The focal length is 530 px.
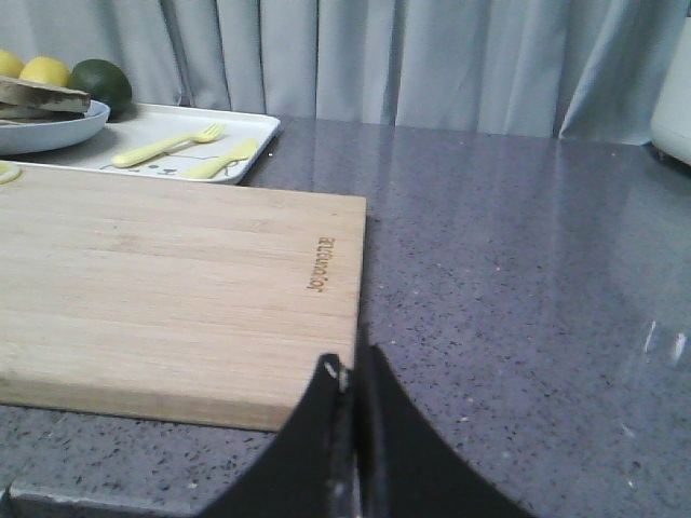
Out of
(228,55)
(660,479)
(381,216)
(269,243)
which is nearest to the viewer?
(660,479)

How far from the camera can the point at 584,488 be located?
0.201 m

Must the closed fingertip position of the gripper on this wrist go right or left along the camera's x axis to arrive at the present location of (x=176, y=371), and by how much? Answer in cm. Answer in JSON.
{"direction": "left", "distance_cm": 7.1}

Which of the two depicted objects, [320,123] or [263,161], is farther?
[320,123]

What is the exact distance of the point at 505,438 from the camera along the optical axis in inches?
8.71

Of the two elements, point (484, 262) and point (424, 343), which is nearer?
point (424, 343)

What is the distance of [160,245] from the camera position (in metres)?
0.319

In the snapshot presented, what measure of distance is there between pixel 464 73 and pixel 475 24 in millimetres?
61

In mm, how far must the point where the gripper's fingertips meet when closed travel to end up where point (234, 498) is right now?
54

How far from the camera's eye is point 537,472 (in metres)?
0.206

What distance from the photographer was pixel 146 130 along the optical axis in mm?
607

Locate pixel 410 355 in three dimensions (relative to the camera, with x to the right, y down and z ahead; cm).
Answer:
(3.4, 5.5, 26.7)

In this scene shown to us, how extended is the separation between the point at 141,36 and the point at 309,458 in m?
0.757

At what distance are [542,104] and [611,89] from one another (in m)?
0.091

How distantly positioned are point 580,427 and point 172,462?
0.552 feet

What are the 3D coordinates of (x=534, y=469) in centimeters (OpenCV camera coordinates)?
(7.5, 8.6, 20.7)

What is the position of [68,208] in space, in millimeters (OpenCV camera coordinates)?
(-184, -25, 360)

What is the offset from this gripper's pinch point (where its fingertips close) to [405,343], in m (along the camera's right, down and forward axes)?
(0.030, 0.019, 0.159)

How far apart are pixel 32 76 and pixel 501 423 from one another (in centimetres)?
63.9

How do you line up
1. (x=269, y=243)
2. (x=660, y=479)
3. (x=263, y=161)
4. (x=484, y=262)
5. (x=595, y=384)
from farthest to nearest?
(x=263, y=161), (x=484, y=262), (x=269, y=243), (x=595, y=384), (x=660, y=479)

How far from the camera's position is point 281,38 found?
708 millimetres

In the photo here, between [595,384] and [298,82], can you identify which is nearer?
[595,384]

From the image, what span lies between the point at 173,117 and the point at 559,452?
1.948 ft

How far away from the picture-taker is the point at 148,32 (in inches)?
27.85

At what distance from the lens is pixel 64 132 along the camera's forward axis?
1.536 ft

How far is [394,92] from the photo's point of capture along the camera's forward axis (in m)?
0.736

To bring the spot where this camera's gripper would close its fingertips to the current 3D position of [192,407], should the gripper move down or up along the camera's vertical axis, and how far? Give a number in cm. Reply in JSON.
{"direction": "down", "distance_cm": 3.1}
